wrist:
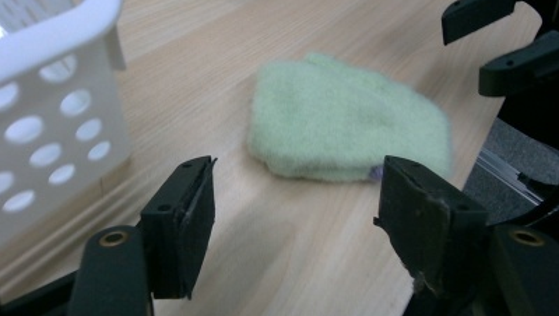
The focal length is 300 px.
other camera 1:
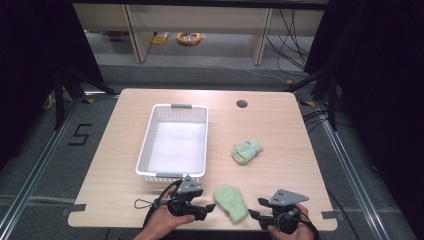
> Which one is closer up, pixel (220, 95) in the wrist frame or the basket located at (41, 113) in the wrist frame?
The basket located at (41, 113) in the wrist frame.
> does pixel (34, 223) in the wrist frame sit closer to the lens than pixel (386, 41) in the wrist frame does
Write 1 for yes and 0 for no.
1
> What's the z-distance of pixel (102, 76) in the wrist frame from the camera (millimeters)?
About 92 mm.
